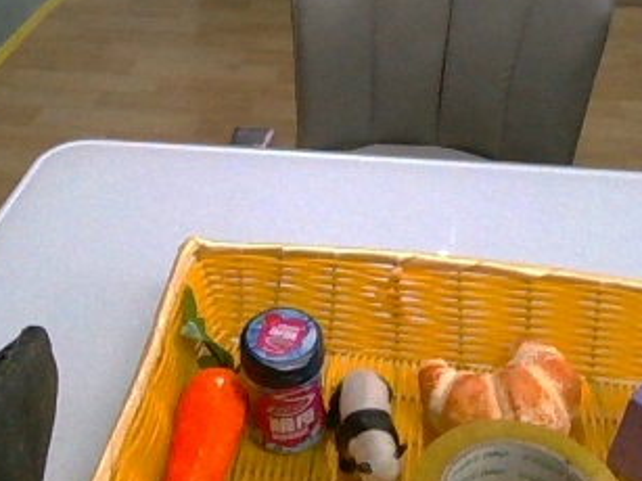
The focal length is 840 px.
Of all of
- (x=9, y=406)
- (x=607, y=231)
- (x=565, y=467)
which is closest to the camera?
(x=9, y=406)

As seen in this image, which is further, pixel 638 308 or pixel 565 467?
pixel 638 308

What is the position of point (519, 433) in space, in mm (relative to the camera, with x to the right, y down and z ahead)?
(106, 103, 455)

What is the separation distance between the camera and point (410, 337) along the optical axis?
0.562 metres

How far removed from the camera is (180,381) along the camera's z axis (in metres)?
0.497

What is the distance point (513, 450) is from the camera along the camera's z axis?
1.486ft

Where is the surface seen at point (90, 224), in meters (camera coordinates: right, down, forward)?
(-0.199, -0.014, 0.718)

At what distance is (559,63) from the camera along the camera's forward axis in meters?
1.098

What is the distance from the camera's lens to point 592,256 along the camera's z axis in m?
0.687

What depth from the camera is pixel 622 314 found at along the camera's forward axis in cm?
55.1

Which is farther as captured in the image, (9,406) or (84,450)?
(84,450)

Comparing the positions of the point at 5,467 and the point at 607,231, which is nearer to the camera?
the point at 5,467

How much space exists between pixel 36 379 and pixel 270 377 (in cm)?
36.4

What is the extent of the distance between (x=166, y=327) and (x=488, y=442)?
19.3cm

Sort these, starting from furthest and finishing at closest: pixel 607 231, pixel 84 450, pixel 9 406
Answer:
pixel 607 231
pixel 84 450
pixel 9 406

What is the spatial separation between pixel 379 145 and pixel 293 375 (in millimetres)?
881

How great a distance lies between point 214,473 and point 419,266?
18.8 centimetres

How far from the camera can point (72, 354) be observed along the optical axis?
23.13 inches

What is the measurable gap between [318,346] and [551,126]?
785mm

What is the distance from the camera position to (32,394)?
9.3 cm

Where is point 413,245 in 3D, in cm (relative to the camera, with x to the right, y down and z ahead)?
(7.6, 0.4, 69.6)

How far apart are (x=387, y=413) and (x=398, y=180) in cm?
34.2

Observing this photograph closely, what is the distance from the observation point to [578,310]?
553mm
